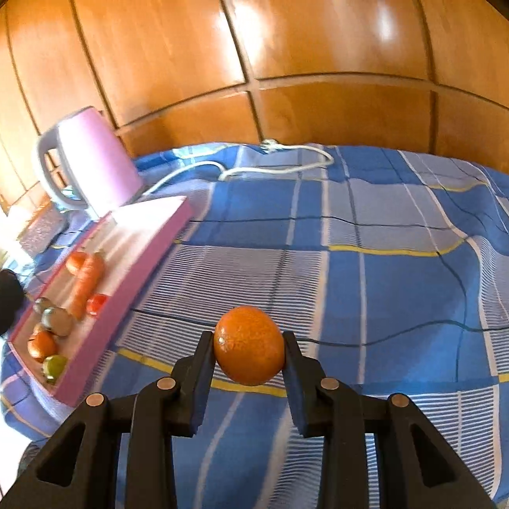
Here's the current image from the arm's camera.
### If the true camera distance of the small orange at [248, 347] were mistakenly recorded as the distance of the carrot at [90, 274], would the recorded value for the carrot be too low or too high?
too low

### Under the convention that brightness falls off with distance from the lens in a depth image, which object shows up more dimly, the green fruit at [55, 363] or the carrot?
the carrot

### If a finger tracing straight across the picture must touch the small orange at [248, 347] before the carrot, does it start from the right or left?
right

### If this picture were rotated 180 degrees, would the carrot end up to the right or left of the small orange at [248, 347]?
right

